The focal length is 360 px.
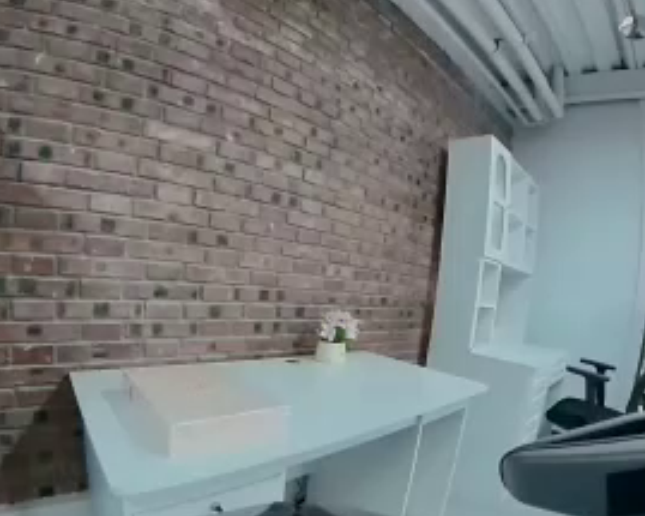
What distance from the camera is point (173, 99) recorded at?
1032 millimetres

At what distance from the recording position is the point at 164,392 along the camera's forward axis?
0.608 m

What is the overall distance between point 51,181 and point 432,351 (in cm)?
187.8

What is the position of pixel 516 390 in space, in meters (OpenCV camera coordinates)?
(0.965, 0.608, 1.595)

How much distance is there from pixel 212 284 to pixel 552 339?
2545 millimetres

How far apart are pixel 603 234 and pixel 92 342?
3142 mm

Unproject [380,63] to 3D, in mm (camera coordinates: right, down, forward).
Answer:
(288, -956, 1734)

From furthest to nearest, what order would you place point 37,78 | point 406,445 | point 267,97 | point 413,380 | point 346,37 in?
point 346,37 → point 267,97 → point 413,380 → point 406,445 → point 37,78

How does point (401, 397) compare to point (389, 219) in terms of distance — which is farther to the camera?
point (389, 219)

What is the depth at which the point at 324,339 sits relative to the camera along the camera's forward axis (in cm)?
129.6

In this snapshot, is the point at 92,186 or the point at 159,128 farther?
the point at 159,128

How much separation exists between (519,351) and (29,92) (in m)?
2.438

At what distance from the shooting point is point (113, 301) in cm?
90.4

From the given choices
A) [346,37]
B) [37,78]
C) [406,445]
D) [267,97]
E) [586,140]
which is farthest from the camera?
[586,140]

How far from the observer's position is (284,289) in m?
1.330

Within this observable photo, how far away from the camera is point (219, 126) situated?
44.92 inches

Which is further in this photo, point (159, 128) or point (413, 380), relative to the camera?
point (413, 380)

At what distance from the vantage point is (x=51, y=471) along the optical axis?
73.2 cm

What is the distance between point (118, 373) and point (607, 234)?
310.5 centimetres

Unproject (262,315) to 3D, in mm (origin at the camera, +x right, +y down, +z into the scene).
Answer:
(-213, 202, 1261)

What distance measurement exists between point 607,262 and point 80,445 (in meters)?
3.218

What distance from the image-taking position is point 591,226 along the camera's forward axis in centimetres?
246.2

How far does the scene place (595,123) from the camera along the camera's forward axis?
8.294ft
